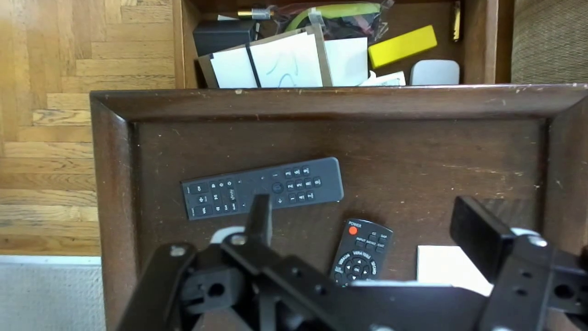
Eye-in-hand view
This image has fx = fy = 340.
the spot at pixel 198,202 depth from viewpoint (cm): 36.3
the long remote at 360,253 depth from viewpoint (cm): 34.9
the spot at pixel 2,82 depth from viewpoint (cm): 112.6
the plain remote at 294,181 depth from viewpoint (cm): 34.8
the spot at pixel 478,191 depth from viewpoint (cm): 35.9
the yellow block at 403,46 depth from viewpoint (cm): 43.0
